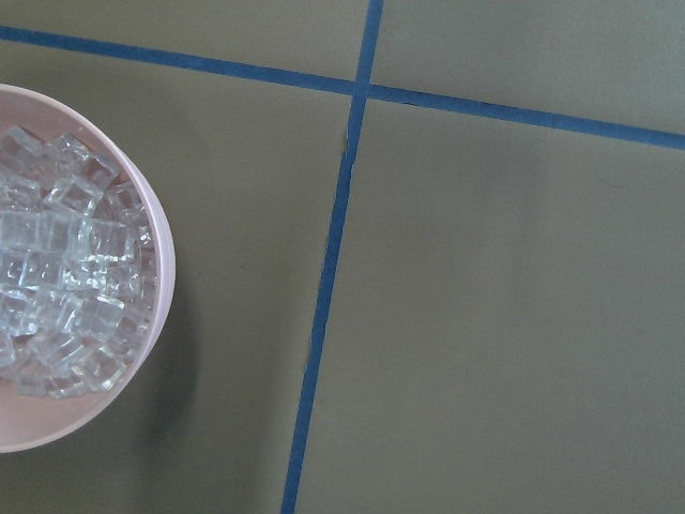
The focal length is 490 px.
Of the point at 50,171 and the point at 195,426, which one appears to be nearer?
the point at 50,171

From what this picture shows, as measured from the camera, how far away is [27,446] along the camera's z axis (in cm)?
26.9

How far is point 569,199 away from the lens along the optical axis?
35.0 centimetres

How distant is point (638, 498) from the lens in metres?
0.354

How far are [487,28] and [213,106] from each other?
7.95 inches

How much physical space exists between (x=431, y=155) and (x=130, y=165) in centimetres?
19.8

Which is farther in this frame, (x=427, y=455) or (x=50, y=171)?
(x=427, y=455)

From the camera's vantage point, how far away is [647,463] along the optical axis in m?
0.353

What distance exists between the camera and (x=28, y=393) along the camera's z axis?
31.9 centimetres

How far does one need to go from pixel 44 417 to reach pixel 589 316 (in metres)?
0.365

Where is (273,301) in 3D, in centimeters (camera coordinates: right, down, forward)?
(-5.1, 3.3, 35.8)

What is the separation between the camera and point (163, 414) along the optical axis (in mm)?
363

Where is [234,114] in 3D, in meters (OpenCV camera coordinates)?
(-0.078, -0.102, 0.355)

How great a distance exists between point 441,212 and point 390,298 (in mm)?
71

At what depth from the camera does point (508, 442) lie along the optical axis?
356mm

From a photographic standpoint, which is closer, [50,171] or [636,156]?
[50,171]

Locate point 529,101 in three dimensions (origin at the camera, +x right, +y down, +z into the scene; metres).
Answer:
(0.131, -0.109, 0.348)

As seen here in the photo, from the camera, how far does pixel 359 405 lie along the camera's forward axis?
1.177 ft

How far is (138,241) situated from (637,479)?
0.382 m

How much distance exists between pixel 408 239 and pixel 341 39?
150mm

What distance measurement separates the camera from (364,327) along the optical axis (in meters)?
0.357
